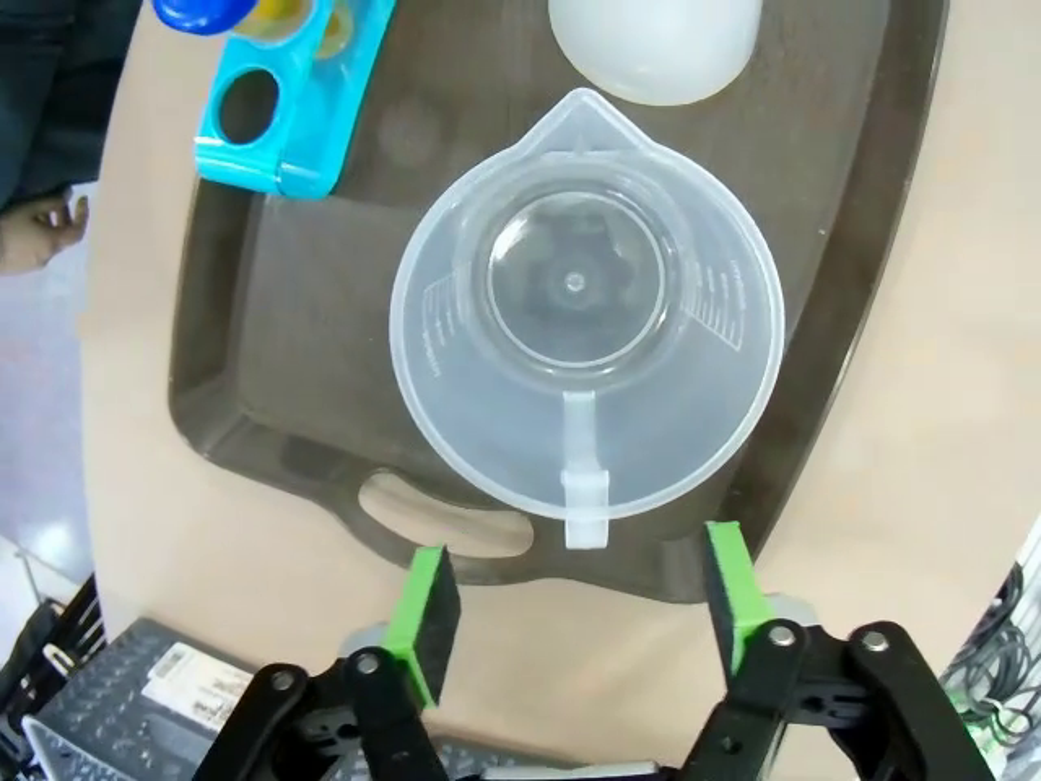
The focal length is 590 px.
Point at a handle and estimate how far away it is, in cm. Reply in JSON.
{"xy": [584, 490], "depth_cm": 16.1}
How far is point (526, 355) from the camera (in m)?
0.246
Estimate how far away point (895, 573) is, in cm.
29.1
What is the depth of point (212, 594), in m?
0.322
